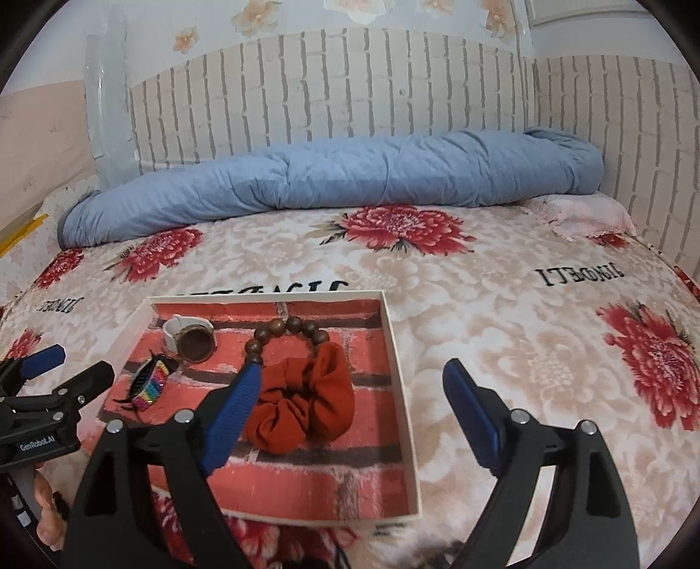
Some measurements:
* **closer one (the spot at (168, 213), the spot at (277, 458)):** The spot at (277, 458).
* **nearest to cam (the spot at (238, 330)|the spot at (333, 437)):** The spot at (333, 437).
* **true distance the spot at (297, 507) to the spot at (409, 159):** 70.2 centimeters.
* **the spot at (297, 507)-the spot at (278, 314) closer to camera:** The spot at (297, 507).
